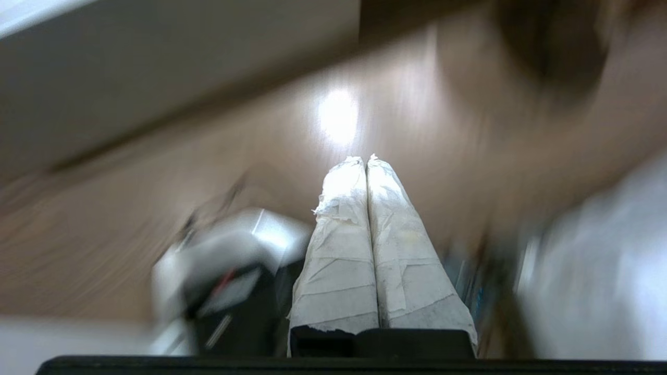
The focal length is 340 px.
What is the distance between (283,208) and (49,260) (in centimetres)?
76.6

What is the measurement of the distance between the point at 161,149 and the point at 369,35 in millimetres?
736

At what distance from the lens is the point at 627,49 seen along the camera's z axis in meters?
1.022

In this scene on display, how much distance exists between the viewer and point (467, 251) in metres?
1.010

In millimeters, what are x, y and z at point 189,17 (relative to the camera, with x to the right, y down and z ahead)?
(-246, -289, 566)

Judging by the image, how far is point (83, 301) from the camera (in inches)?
41.41

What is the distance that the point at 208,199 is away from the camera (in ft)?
3.418

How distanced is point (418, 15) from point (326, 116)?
0.420 m

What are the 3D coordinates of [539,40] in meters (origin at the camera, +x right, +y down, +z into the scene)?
(0.623, -0.452, 1.022)

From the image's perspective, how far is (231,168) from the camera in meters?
1.041

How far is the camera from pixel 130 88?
2.350ft

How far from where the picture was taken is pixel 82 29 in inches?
19.60

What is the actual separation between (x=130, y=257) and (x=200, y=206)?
27.4 centimetres

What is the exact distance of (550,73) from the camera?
1025mm

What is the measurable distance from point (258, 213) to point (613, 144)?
1.093m

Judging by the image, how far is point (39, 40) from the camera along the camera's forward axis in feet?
1.606

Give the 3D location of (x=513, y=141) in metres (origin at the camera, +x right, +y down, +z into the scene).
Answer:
(0.538, -0.141, 1.017)

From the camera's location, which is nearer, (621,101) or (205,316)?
(205,316)

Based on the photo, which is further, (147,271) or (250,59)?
(147,271)

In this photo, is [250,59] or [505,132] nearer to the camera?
[250,59]

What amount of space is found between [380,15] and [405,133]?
37.0cm
